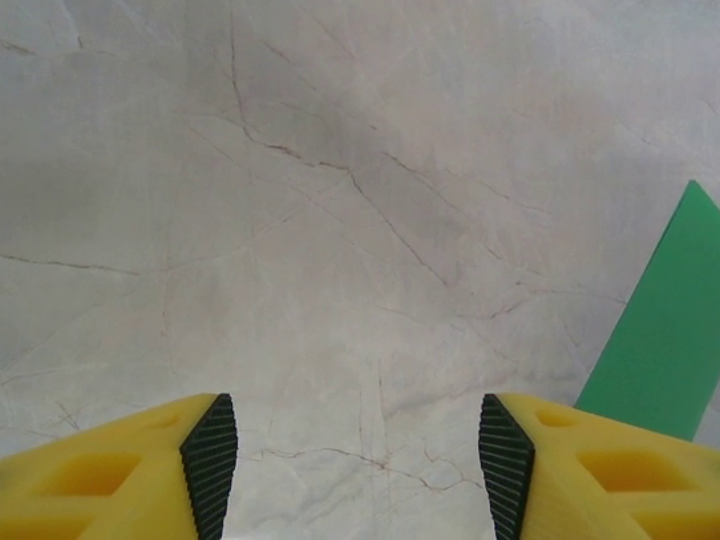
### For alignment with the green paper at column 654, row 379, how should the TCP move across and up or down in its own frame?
Right: 15.6cm, down: 11.9cm

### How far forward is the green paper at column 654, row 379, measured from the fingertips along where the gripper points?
13.7cm

